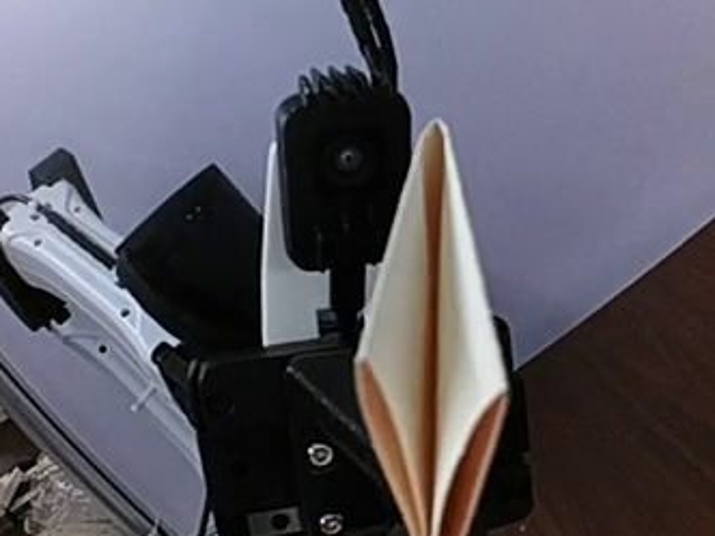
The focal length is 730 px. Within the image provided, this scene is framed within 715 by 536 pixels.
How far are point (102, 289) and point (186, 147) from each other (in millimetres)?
312

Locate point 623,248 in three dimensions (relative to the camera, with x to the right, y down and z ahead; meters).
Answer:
(0.289, -0.017, 0.762)

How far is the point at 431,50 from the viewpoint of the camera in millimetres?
677

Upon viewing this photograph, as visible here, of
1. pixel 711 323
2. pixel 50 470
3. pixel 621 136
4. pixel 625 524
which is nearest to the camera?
pixel 625 524

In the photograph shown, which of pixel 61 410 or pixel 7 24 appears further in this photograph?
pixel 61 410

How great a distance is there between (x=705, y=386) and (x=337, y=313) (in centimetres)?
42.5

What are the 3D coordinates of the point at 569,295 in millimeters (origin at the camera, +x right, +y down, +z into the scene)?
(229, 33, 772)

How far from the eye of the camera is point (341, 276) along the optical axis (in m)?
0.213

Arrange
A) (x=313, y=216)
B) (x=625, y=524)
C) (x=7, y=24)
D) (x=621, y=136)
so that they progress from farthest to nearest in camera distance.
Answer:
(x=621, y=136) → (x=7, y=24) → (x=625, y=524) → (x=313, y=216)

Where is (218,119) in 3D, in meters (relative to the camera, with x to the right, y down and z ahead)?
(-0.133, -0.139, 0.676)

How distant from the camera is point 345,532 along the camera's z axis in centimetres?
19.3

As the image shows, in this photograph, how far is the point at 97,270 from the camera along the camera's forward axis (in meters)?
0.407

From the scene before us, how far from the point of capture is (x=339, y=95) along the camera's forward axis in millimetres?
188

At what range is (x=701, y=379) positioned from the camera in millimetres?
542

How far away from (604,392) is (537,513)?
0.129 metres

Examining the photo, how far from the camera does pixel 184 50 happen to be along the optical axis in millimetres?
652

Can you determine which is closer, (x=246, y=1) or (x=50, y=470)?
(x=246, y=1)

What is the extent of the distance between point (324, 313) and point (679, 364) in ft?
1.469

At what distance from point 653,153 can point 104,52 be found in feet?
1.881

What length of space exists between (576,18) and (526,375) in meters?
0.362

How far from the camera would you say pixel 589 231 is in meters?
0.751

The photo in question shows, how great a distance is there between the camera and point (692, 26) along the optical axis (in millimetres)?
696

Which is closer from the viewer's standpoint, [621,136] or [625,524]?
[625,524]
